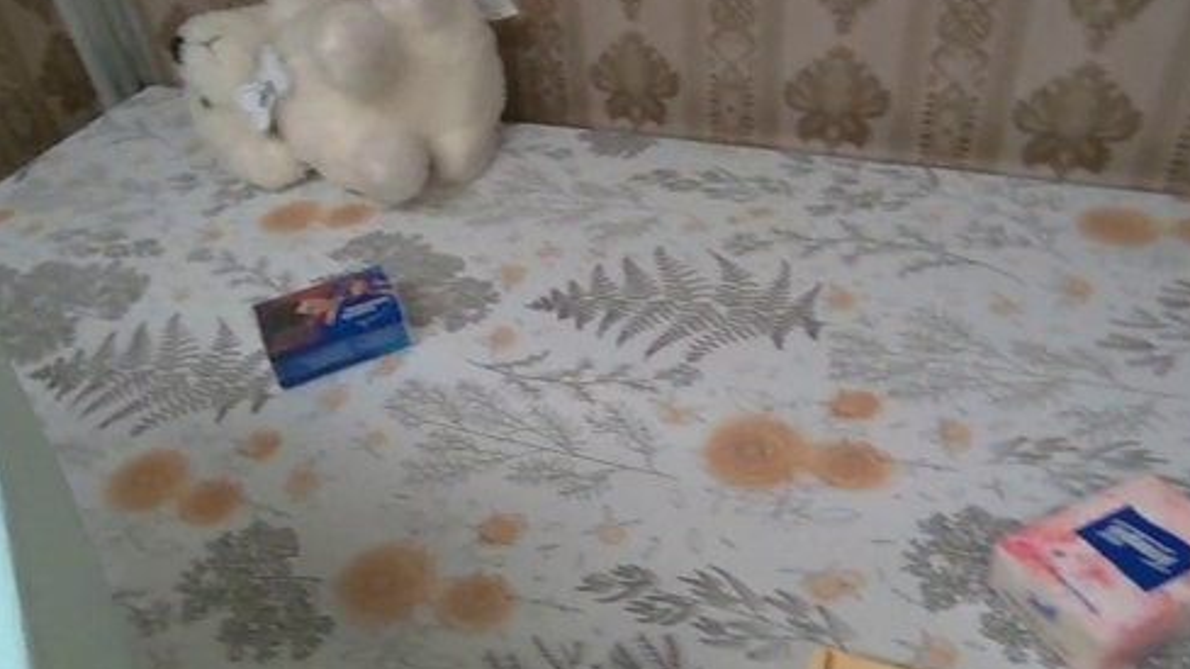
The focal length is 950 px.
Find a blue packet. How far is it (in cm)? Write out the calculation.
Pixel: (337, 324)
Endpoints: (267, 347), (401, 301)
Size in pixels = sqrt((401 - 267)^2 + (347 - 301)^2) = 142 px
Real size: about 7.2 cm
Depth = focal length * real size / size in pixels = 950 * 7.2 / 142 = 48.2 cm
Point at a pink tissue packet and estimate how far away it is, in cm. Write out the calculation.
Pixel: (1127, 568)
Endpoints: (1086, 498), (1165, 636)
Size in pixels = sqrt((1165 - 1086)^2 + (636 - 498)^2) = 159 px
Real size: about 5.5 cm
Depth = focal length * real size / size in pixels = 950 * 5.5 / 159 = 32.9 cm
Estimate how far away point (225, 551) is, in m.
0.424
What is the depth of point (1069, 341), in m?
0.458
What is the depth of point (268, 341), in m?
0.488
